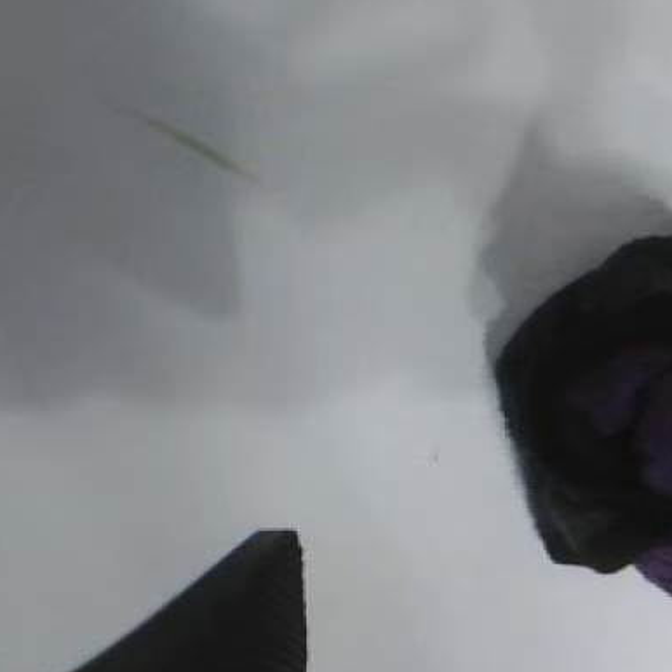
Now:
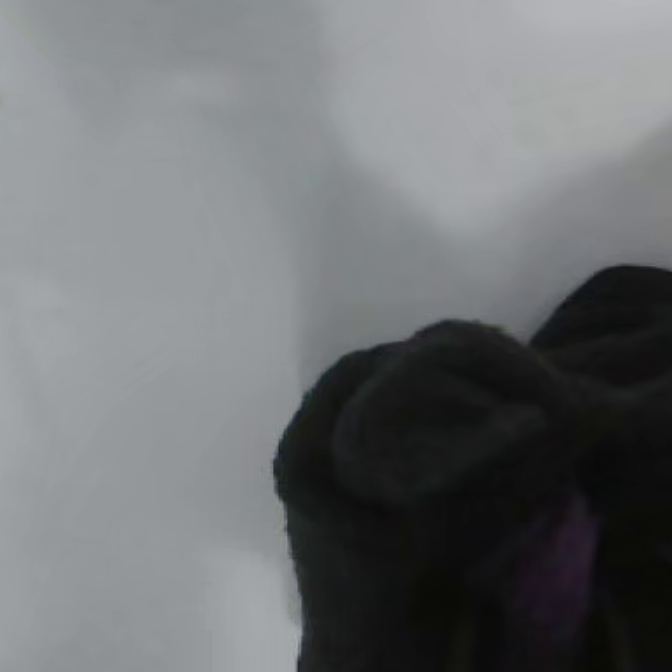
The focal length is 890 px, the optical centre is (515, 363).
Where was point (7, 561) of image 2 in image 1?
out of view
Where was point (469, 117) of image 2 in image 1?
out of view
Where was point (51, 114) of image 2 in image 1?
out of view
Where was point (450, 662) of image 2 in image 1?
on the gripper
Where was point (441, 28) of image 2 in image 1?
out of view
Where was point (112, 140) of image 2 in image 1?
out of view
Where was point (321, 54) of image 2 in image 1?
out of view
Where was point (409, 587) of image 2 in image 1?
on the gripper
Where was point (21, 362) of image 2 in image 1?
out of view
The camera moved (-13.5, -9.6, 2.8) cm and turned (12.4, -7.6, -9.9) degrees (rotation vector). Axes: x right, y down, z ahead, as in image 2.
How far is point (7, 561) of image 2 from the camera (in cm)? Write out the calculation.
Same point in image 1: out of view, so can't triangulate
Estimated depth ≈ 17.0 cm
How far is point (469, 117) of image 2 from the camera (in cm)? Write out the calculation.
Same point in image 1: out of view, so can't triangulate
Estimated depth ≈ 14.8 cm
